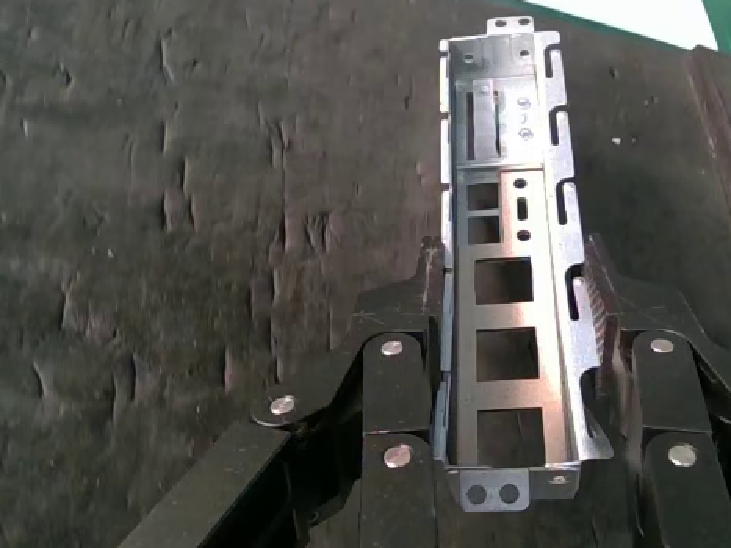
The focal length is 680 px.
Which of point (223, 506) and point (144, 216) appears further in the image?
point (144, 216)

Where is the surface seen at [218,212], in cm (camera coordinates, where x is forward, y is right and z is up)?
(16.6, -3.3, 1.5)

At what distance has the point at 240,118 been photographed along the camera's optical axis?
0.586 feet

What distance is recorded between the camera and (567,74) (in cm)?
22.9

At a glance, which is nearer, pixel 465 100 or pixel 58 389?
pixel 58 389

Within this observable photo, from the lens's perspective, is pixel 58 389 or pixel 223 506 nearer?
pixel 223 506

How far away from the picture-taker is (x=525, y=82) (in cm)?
19.4

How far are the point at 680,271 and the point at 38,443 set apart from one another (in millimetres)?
180

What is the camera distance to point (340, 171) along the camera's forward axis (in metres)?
0.182

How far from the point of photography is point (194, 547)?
0.280 ft

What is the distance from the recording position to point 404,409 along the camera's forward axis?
0.106m

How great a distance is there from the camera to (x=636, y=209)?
21.5 cm

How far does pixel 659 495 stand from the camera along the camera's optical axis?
0.083m

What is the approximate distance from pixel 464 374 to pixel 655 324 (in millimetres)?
46

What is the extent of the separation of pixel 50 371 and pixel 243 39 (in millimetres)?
98

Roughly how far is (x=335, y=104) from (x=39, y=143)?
7.2 cm

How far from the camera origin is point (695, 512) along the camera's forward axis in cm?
8.0

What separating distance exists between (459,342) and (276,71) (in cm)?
8.9

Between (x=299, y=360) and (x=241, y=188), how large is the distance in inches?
1.77

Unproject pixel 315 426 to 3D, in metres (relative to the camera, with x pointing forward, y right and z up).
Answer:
(0.109, -0.007, -0.024)

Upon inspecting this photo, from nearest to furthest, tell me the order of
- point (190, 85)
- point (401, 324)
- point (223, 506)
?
point (223, 506), point (401, 324), point (190, 85)

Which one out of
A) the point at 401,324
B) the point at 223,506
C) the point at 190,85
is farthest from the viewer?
the point at 190,85

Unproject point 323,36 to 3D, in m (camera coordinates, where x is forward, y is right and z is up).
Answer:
(0.198, -0.012, 0.068)
